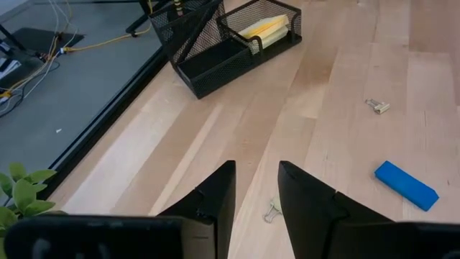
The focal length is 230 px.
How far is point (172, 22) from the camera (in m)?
0.330
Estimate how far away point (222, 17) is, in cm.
36.4
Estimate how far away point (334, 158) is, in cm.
25.1
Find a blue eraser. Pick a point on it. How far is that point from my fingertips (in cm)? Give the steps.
Where the fingertips would meet: pixel (253, 172), depth ≈ 11.0 cm
Blue eraser: pixel (406, 185), depth ≈ 21.5 cm
Forward = object depth − fingertip depth = 21.5 − 11.0 = 10.5 cm
Right of the fingertips ≈ 15.2 cm
Down from the fingertips ≈ 3.1 cm
Distance = √(forward² + right² + down²) = √(10.5² + 15.2² + 3.1²) = 18.7 cm
